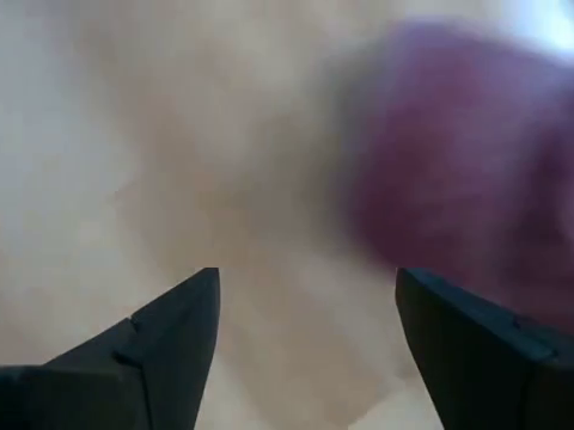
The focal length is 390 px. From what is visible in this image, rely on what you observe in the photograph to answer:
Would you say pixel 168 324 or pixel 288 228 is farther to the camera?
pixel 288 228

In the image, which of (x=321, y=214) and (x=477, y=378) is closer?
(x=477, y=378)

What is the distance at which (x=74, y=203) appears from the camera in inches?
7.00

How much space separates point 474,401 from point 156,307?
0.064 metres

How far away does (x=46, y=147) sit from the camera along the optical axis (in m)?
0.175

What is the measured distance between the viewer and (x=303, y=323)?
0.199m

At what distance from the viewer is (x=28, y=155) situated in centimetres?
17.4

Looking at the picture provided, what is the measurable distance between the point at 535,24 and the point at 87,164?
0.252 metres

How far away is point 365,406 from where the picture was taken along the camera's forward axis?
0.207 metres

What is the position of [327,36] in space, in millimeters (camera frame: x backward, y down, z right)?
(-198, -92, 20)

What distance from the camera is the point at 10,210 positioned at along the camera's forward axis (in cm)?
17.3

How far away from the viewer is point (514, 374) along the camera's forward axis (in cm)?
6.2

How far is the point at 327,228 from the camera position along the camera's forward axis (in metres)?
0.200

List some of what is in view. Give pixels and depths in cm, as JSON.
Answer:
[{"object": "blurred maroon hat", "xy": [487, 179], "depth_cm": 17.0}]

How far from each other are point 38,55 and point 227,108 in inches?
3.51

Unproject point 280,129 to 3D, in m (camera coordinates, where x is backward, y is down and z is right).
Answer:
(-0.195, -0.043, -0.003)

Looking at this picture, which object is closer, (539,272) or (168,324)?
(168,324)

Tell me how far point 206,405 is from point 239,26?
189mm
